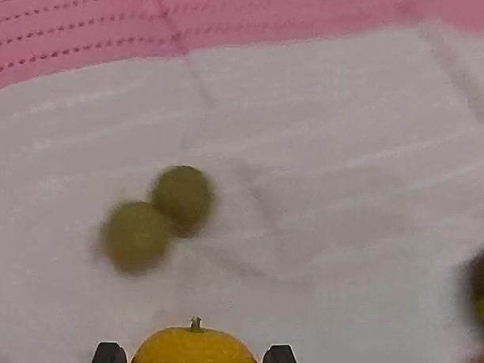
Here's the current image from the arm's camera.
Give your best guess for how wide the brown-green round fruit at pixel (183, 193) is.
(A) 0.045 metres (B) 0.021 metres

(B) 0.021 metres

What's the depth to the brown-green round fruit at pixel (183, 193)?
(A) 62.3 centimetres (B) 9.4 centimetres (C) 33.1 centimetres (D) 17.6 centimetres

(D) 17.6 centimetres

